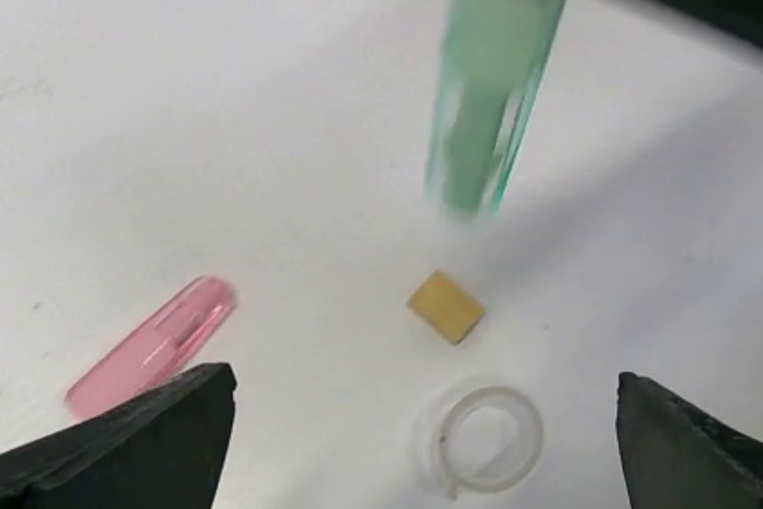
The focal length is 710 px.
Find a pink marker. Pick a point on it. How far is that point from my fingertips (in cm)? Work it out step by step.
Where the fingertips would meet: at (420, 387), depth ≈ 14.9 cm
Pink marker: at (179, 329), depth ≈ 31.9 cm
Ahead = object depth − fingertip depth = 31.9 − 14.9 = 17.0 cm
Right of the fingertips ≈ -11.6 cm
Down from the fingertips ≈ -0.7 cm
Total distance = √(ahead² + right² + down²) = √(17.0² + (-11.6)² + (-0.7)²) = 20.6 cm
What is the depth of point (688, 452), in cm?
10.4
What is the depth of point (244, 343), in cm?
33.4
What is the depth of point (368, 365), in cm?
34.5
